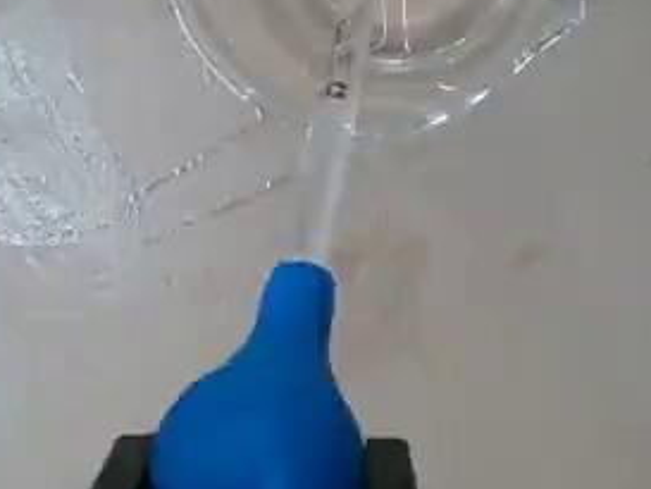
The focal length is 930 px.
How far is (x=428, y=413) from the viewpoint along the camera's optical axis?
35.9 centimetres

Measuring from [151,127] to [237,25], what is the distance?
5.1cm

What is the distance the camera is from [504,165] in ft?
1.069

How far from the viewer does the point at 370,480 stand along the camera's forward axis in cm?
13.5

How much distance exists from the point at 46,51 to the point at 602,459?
0.257m

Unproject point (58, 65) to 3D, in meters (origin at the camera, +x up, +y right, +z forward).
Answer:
(0.067, -0.099, 0.337)

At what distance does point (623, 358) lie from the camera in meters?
0.341

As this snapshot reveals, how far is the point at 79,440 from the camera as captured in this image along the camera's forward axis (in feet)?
1.262

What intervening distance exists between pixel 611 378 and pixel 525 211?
71mm

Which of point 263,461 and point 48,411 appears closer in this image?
point 263,461

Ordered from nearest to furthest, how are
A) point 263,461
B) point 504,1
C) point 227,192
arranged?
1. point 263,461
2. point 504,1
3. point 227,192

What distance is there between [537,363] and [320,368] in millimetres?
207

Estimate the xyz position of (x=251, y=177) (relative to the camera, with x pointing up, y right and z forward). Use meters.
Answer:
(0.025, -0.027, 0.340)

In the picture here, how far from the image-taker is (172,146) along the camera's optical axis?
0.341 m

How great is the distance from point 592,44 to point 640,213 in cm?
6.2

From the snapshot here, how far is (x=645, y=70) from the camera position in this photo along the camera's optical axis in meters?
0.309

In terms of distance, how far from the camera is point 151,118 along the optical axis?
338 millimetres

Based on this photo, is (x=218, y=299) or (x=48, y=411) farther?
(x=48, y=411)

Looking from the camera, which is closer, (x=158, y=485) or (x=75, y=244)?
(x=158, y=485)

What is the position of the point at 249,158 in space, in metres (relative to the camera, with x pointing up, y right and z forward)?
(0.032, -0.028, 0.338)

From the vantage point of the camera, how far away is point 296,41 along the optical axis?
32.2cm

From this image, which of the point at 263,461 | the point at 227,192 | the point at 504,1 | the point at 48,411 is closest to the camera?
the point at 263,461

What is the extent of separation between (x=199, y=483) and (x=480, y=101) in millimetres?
213
